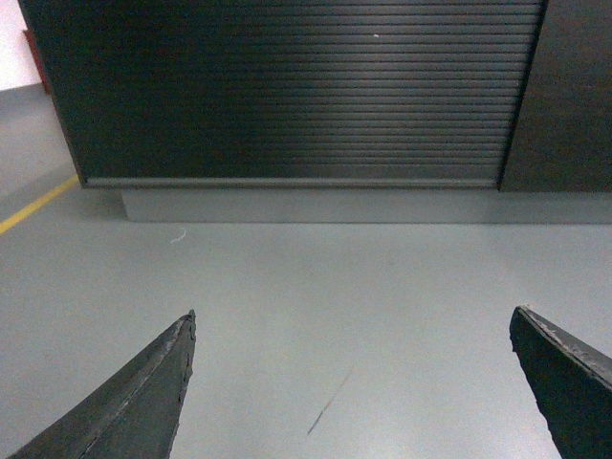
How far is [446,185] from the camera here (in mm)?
1221

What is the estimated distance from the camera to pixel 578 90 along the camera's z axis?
1.047m

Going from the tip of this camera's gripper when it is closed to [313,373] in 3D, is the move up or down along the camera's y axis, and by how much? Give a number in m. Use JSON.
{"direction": "down", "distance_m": 0.263}

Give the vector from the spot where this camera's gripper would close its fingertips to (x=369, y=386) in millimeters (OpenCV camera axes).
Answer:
(103, 279, 665)

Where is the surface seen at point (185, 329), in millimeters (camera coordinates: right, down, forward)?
(-33, 24, 99)

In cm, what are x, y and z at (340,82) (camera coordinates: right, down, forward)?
(7.6, -42.7, 107.3)

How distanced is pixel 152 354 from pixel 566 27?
4.161ft

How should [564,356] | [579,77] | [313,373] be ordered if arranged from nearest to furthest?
[564,356] < [313,373] < [579,77]

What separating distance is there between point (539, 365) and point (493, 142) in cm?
120.6

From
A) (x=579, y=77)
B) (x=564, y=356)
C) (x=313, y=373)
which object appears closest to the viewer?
(x=564, y=356)

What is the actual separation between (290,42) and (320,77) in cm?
12.1

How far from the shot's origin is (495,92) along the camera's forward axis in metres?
1.072

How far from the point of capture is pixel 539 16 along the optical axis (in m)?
0.953

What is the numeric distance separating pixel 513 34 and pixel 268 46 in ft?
2.108

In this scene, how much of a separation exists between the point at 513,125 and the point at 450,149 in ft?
0.603

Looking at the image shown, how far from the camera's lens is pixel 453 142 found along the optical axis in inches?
45.09

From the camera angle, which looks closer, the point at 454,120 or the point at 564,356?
the point at 564,356

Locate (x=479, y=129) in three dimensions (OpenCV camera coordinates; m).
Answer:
(0.487, -0.312, 1.129)

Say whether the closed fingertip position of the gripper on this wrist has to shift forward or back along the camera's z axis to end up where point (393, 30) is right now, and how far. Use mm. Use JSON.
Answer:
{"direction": "forward", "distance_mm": 902}

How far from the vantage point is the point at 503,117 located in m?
1.103

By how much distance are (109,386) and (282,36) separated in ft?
3.581

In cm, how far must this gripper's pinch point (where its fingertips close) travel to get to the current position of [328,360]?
76.4

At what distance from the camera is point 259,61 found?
1.045 metres

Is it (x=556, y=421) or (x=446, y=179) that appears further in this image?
(x=446, y=179)

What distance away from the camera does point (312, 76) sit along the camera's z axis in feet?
3.490

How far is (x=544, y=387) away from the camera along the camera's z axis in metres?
0.084

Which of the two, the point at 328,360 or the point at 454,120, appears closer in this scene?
the point at 328,360
